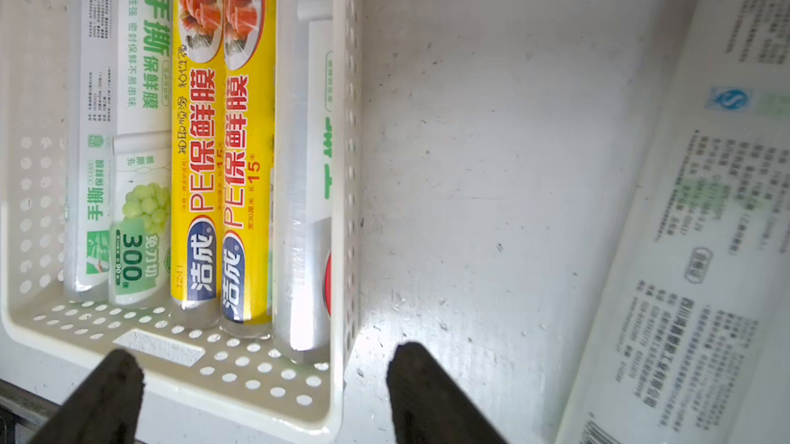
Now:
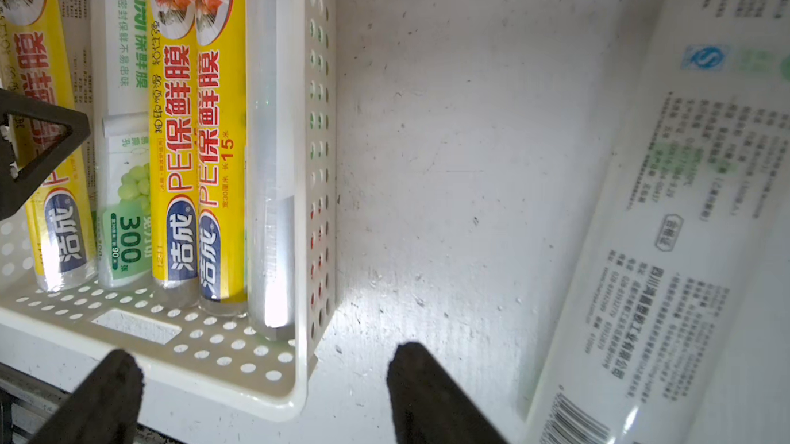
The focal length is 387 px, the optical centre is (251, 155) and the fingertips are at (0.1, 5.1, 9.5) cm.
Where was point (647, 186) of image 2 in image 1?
[675, 219]
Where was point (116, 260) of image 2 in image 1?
[119, 277]
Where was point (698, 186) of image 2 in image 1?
[726, 221]
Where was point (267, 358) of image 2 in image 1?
[295, 382]
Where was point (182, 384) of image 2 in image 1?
[212, 408]
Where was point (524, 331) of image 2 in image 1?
[548, 357]
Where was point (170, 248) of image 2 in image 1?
[190, 268]
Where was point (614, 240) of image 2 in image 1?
[643, 270]
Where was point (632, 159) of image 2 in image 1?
[660, 193]
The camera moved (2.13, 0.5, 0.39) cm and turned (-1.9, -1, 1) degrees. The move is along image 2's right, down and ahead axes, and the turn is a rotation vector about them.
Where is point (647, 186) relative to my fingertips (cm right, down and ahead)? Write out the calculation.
In image 1: (675, 219)
Lens distortion: small
Without the rotation = (675, 219) rotated by (1.9, 1, -1) degrees = (689, 199)
Disparity in x = 689 - 647 = 42 px
Pixels from centre = 689 - 251 = 438 px
Depth = (focal length × move right - pixels from centre × move ahead) / disparity = (387 × 2.13 - 438 × 0.39) / 42 = (824.31 - 170.82) / 42 = 653.49 / 42 = 15.6 cm
Right of the camera = (x - centre x) × depth / focal length = (647 - 251) × 15.6 / 387 = 16.0 cm
Down from the camera = (y - centre y) × depth / focal length = (186 - 155) × 15.6 / 387 = 1.2 cm
Offset = (right, down, depth) - fingertips = (16.0, 1.2, 15.6) - (0.1, 5.1, 9.5) = (15.9, -3.9, 6.1) cm
Between the fingers? no
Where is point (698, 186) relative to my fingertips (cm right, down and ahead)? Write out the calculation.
In image 1: (726, 221)
Lens distortion: small
Without the rotation = (726, 221) rotated by (1.9, 1, -1) degrees = (742, 201)
Disparity in x = 742 - 698 = 44 px
Pixels from centre = 742 - 251 = 491 px
Depth = (focal length × move right - pixels from centre × move ahead) / disparity = (387 × 2.13 - 491 × 0.39) / 44 = (824.31 - 191.49) / 44 = 632.82 / 44 = 14.4 cm
Right of the camera = (x - centre x) × depth / focal length = (698 - 251) × 14.4 / 387 = 16.6 cm
Down from the camera = (y - centre y) × depth / focal length = (186 - 155) × 14.4 / 387 = 1.2 cm
Offset = (right, down, depth) - fingertips = (16.6, 1.2, 14.4) - (0.1, 5.1, 9.5) = (16.5, -3.9, 4.9) cm
Between the fingers? no
